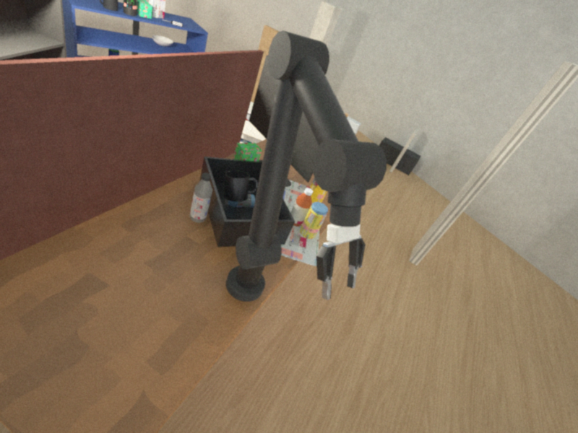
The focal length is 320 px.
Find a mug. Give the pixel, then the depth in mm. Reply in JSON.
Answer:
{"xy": [238, 185], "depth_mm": 1187}

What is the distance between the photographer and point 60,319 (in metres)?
0.775

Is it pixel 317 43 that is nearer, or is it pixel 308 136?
pixel 317 43

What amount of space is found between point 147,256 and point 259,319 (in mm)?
941

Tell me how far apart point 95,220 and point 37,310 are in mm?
334

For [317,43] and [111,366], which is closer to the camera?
[317,43]

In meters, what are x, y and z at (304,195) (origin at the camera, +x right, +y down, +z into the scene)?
(0.061, -0.084, 1.270)

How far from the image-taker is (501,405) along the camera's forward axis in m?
1.874

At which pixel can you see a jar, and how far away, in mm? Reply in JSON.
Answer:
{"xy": [313, 220], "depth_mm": 1241}

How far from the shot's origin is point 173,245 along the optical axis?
105.7cm

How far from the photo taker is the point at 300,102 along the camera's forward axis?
0.652 meters

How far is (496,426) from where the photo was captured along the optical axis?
176.0 centimetres

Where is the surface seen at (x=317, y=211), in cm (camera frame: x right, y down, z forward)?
(10.8, -1.8, 121.9)

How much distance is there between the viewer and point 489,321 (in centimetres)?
240.4

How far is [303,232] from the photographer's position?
128.9 cm

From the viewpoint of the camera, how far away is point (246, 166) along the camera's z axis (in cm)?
138.4

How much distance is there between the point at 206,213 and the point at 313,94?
27.34 inches

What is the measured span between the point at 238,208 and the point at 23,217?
0.702 m

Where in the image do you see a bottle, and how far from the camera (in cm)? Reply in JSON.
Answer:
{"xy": [301, 207], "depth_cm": 128.0}

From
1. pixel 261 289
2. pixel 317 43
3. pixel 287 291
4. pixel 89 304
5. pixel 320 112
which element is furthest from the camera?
pixel 287 291
